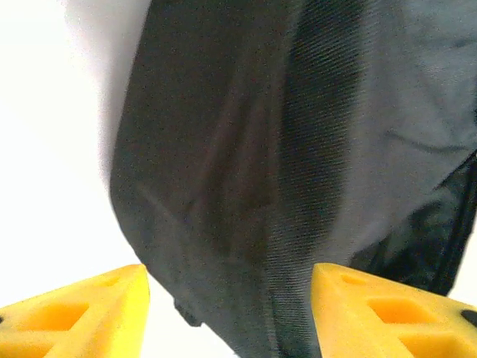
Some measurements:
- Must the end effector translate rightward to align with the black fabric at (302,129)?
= yes
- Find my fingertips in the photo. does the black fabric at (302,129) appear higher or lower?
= higher
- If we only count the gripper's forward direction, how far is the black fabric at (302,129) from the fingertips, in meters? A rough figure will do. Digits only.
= 0.03
